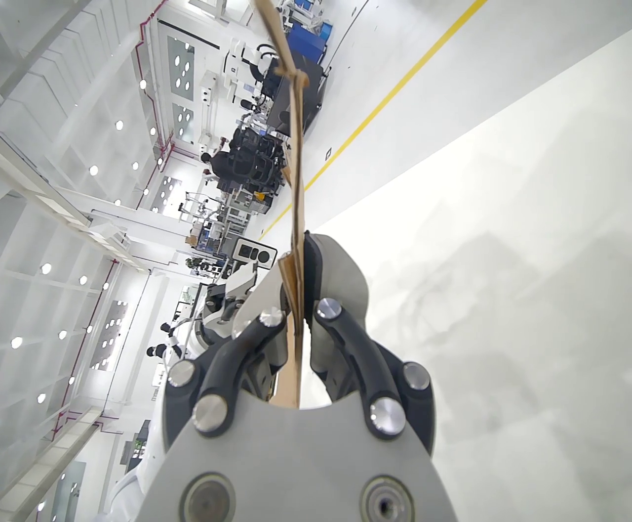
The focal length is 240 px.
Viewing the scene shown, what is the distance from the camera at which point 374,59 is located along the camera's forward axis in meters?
2.193

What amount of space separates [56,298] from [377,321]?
736.4 centimetres

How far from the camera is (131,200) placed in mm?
6606

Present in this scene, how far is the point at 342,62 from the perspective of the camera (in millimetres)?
3007

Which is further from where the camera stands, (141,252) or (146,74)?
(141,252)

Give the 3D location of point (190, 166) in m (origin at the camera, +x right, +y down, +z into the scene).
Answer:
(-3.510, -2.459, 6.972)

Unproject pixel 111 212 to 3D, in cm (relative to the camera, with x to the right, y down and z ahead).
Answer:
(-450.6, -83.5, 522.8)

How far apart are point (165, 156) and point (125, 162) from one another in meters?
1.077

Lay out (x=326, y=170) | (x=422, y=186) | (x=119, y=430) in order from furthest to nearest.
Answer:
(x=119, y=430) > (x=326, y=170) > (x=422, y=186)

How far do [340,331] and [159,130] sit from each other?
8761mm

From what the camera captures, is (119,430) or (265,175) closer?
(265,175)

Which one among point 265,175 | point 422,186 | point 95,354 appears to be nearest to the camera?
point 422,186

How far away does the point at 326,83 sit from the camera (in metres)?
3.388

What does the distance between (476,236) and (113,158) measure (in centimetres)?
777.9

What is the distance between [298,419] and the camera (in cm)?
5.7

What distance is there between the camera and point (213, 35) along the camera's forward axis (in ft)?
17.051

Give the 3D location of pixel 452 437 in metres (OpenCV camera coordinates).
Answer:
(0.144, 0.188, 0.214)

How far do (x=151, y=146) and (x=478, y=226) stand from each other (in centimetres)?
865.8

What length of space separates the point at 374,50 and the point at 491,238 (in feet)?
9.483

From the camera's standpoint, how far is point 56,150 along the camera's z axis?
3.771 m

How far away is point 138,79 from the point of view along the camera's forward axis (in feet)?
17.848

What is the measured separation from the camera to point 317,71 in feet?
10.900
